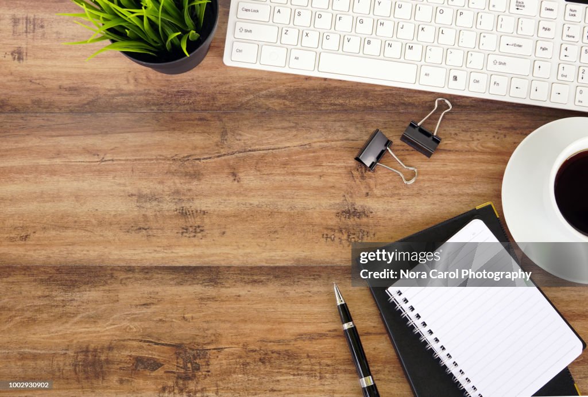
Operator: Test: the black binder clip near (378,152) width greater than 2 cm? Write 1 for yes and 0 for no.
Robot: 1
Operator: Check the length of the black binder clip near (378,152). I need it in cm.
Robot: 5.7
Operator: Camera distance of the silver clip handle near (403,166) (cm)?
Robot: 50.9
